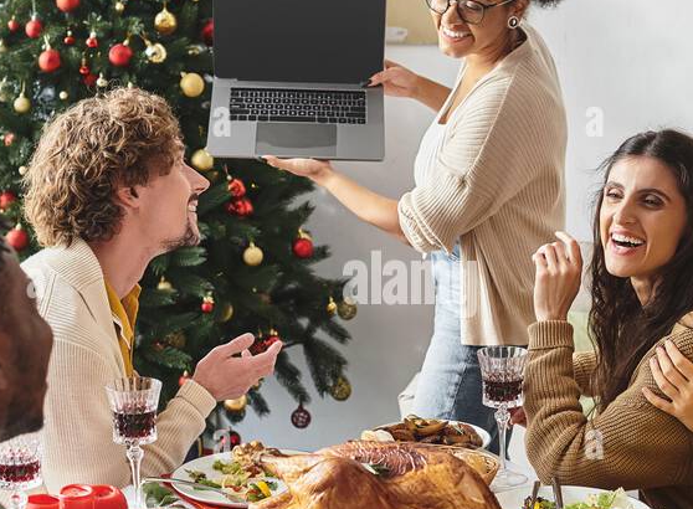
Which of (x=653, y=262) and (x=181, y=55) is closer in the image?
(x=653, y=262)

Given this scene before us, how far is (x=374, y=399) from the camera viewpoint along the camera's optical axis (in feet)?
15.8

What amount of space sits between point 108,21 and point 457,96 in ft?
3.37

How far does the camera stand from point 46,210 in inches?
96.4

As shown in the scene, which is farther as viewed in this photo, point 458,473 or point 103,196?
point 103,196

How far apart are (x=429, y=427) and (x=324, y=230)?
2495 millimetres

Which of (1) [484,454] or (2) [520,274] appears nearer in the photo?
(1) [484,454]

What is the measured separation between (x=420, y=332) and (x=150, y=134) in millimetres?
2375

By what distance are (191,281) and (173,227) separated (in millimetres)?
1179

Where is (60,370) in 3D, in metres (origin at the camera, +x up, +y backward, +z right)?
(-0.19, -2.21, -0.46)

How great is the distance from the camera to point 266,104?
3.73 m

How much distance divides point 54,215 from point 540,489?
989mm

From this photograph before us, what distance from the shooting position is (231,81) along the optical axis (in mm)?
3767

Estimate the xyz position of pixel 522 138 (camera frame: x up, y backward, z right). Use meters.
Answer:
(0.26, -3.05, 0.40)

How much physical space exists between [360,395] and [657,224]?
8.19ft

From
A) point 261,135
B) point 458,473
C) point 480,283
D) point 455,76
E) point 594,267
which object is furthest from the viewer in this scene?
point 455,76

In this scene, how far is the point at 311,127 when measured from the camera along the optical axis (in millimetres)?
3758

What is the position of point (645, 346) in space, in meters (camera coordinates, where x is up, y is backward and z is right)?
(-0.17, -2.43, 0.55)

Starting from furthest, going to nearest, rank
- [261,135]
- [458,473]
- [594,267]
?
1. [261,135]
2. [594,267]
3. [458,473]

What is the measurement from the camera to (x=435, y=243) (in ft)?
10.3

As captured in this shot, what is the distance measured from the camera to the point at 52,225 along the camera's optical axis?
2450 mm

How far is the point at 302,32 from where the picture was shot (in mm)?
3745

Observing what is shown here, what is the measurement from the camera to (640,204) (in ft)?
8.02
